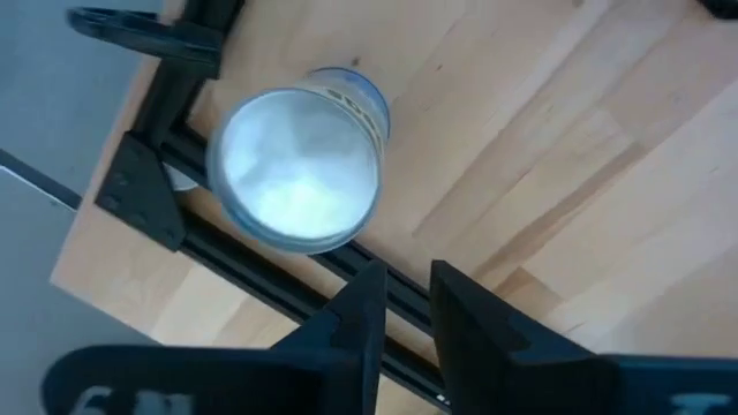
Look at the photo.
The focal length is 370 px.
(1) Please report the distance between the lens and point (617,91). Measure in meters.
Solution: 0.213 meters.
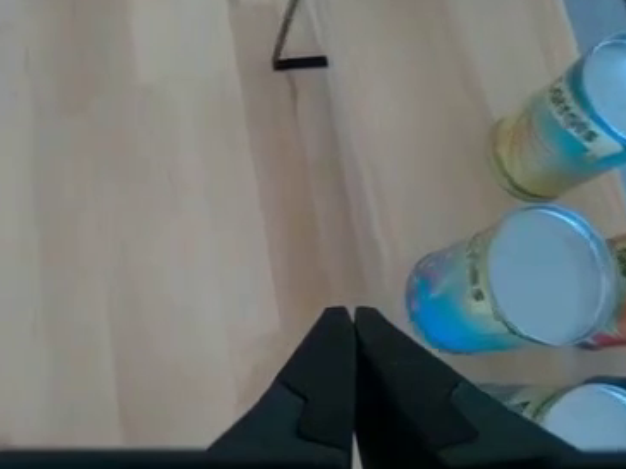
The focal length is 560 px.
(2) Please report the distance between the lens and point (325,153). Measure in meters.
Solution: 0.528 meters.
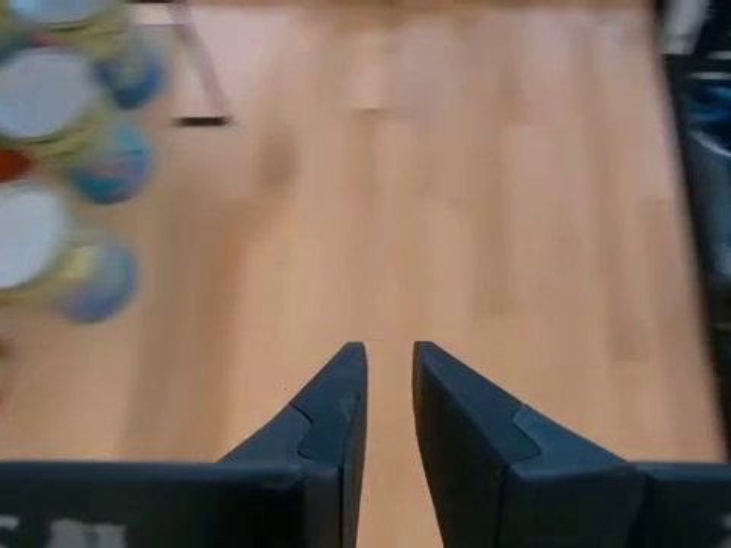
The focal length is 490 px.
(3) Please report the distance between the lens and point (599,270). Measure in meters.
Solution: 0.533 meters.
